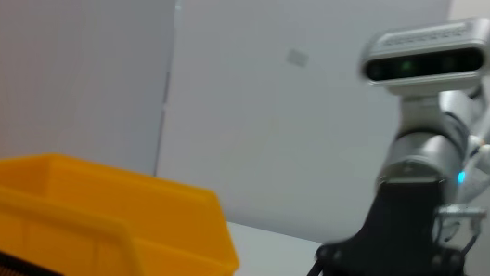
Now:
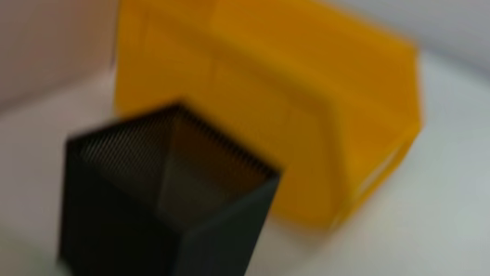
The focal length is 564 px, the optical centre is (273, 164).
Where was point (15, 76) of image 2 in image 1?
out of view
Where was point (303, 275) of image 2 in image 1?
out of view
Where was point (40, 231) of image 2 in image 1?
out of view
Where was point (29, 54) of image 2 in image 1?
out of view
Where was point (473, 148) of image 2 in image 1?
hidden
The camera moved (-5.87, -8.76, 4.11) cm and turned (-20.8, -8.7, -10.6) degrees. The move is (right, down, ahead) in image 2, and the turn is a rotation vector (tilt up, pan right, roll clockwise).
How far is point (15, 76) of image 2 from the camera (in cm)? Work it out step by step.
In image 1: out of view, so can't triangulate
Estimated depth ≈ 42.3 cm
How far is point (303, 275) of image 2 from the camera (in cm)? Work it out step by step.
In image 1: out of view, so can't triangulate
Estimated depth ≈ 40.3 cm
